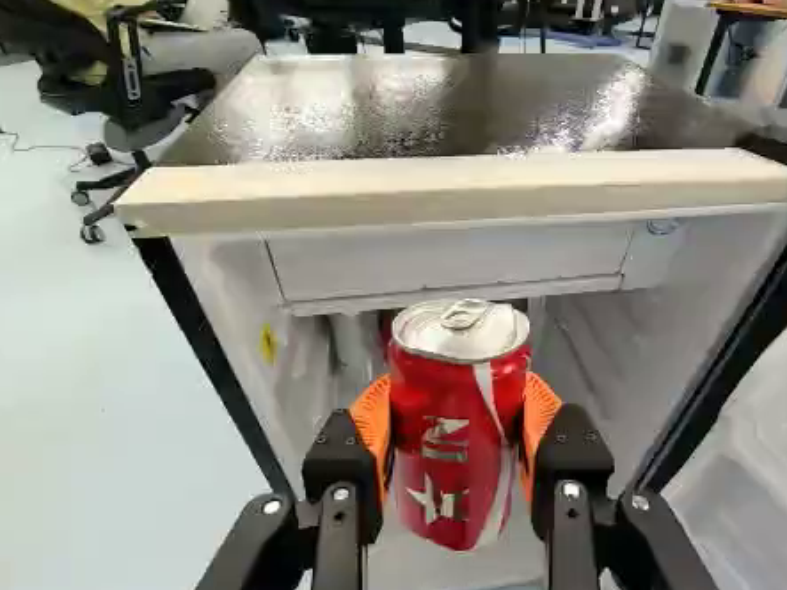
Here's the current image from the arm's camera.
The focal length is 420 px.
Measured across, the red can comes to 5cm.
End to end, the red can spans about 11cm.
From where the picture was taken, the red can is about 15cm away.
